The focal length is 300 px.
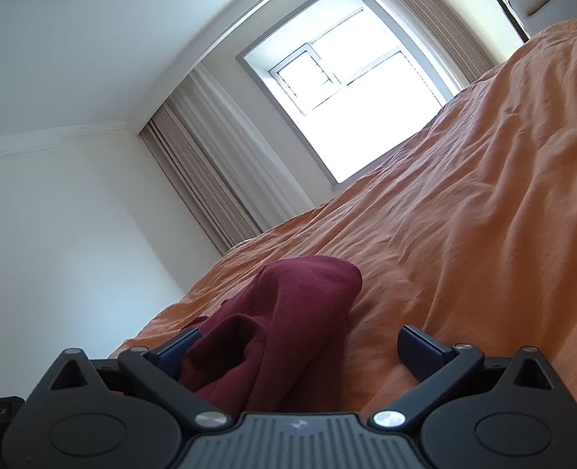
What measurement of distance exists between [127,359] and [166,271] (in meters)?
2.638

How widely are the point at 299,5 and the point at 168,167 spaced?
2200 millimetres

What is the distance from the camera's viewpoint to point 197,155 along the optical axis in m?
3.036

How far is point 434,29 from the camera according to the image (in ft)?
6.380

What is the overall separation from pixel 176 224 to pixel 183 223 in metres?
0.082

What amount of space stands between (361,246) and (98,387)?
0.279 metres

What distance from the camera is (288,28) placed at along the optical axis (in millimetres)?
2617

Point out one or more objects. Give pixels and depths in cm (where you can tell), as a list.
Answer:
- bright window [355, 96]
- orange sheet [482, 219]: 16.0 cm

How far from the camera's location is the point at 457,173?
25.8 cm

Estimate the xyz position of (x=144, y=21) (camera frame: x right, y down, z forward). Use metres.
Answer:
(-1.177, -1.744, 1.817)

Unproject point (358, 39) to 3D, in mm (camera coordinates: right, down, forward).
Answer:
(746, -2195, 2837)

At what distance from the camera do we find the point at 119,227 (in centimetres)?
229.8

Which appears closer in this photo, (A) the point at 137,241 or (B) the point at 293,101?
(A) the point at 137,241

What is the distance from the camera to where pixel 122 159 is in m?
2.706

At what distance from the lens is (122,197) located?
2.499 m

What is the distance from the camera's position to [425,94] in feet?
8.989

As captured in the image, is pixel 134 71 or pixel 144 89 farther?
pixel 144 89

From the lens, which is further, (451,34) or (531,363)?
(451,34)
